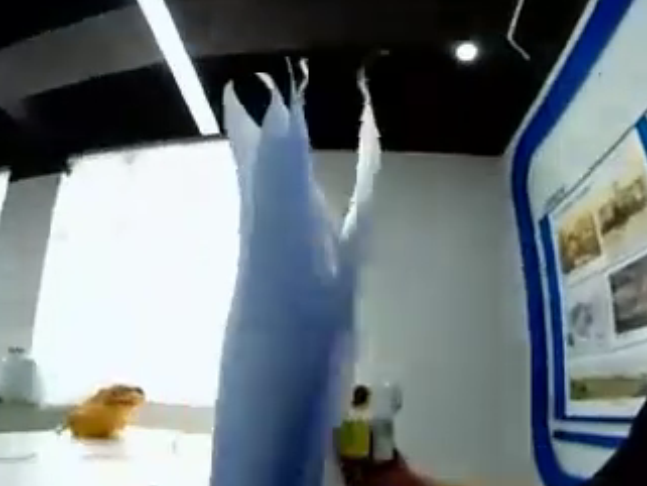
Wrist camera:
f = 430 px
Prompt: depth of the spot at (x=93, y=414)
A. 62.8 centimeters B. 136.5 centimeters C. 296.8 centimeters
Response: B. 136.5 centimeters

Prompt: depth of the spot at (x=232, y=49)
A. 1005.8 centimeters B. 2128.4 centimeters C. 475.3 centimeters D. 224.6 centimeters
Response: D. 224.6 centimeters

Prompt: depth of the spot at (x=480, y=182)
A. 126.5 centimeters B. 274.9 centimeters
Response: B. 274.9 centimeters

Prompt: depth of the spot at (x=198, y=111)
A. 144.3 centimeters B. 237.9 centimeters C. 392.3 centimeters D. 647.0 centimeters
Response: B. 237.9 centimeters

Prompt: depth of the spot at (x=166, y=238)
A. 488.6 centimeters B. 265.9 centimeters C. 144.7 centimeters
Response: B. 265.9 centimeters

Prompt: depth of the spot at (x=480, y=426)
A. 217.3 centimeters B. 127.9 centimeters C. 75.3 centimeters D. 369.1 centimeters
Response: A. 217.3 centimeters

